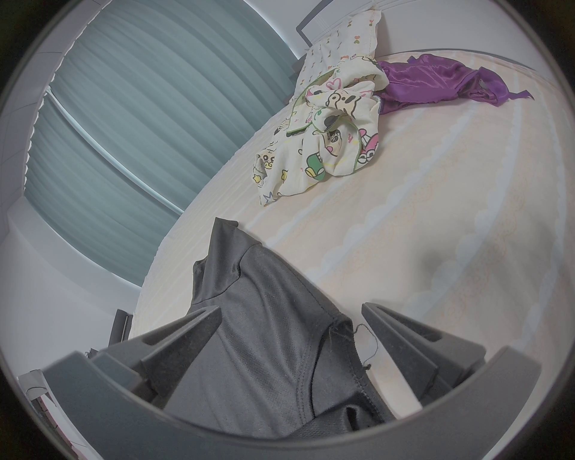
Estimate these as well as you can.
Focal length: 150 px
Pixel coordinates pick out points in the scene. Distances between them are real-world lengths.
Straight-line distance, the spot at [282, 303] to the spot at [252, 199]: 0.24 m.
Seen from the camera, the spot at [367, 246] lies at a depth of 0.12 m.
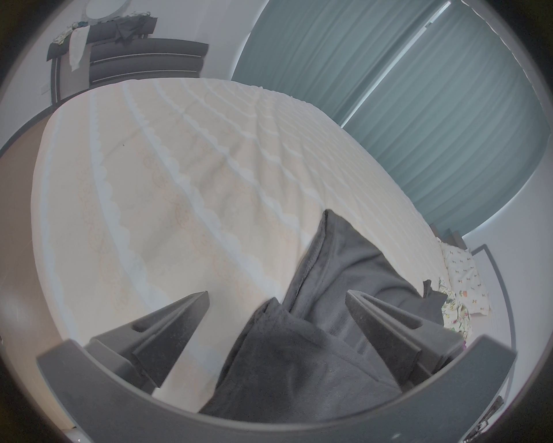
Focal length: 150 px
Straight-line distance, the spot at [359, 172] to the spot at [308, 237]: 0.43 m.
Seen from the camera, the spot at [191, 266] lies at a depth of 0.11 m.
